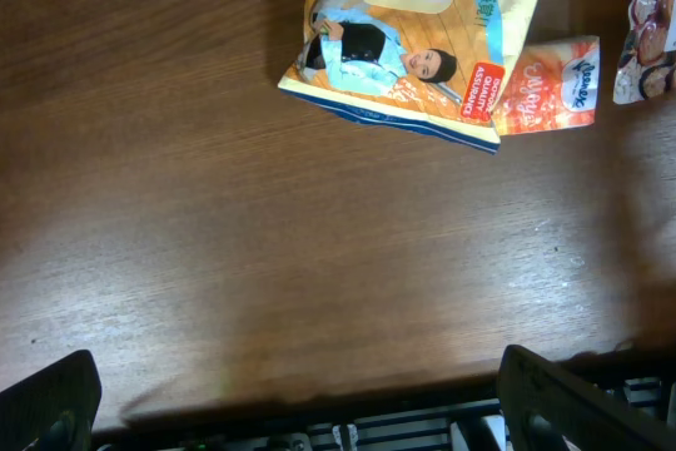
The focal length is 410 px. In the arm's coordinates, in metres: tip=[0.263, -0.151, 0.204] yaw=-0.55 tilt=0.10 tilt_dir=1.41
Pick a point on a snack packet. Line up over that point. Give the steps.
Snack packet: pixel (404, 64)
Spot straight below the gripper: (312, 168)
Offset right in the picture: about 0.049 m
Offset up in the picture: about 0.071 m
Picture right, in the arm's axes = (cos(yaw), sin(yaw)) = (cos(-0.55), sin(-0.55)) = (0.853, -0.523)
Picture up, in the arm's axes = (-sin(yaw), cos(yaw)) = (0.523, 0.853)
Move = offset right * picture right + offset up * picture up = 0.049 * (0.853, -0.523) + 0.071 * (0.523, 0.853) = (0.079, 0.035) m
New position = tip + move = (0.263, -0.151) + (0.079, 0.035) = (0.342, -0.116) m
Length of the move = sqrt(0.079^2 + 0.035^2) = 0.086 m
Lined up before the move (within 0.02 m)? 0.086 >= 0.02, so no
